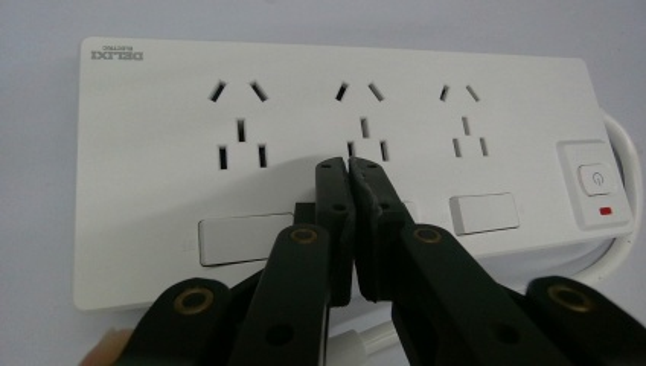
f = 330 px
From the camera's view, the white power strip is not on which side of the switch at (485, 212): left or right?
Right.
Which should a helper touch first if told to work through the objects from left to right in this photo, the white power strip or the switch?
The white power strip.
